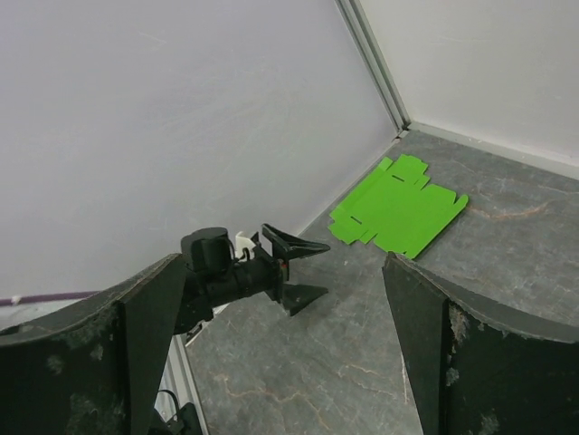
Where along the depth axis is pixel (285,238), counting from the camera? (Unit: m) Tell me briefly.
In this image, the depth of pixel (285,238) is roughly 0.597m.
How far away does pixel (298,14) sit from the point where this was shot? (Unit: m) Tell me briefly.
The depth of pixel (298,14) is 0.656m.
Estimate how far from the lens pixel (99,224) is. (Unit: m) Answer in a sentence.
The distance from the camera to pixel (99,224) comes out to 0.666m.
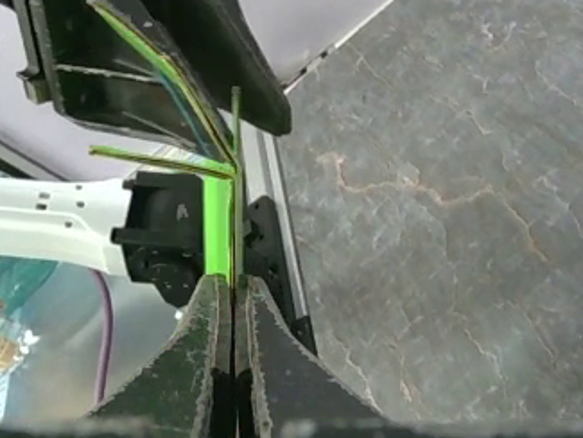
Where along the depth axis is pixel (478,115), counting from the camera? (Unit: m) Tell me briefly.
In this image, the depth of pixel (478,115) is roughly 0.547m.
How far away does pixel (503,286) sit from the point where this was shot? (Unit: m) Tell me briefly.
The depth of pixel (503,286) is 0.462m.
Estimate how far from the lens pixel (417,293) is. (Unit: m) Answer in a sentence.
The distance from the camera to pixel (417,293) comes out to 0.507m.
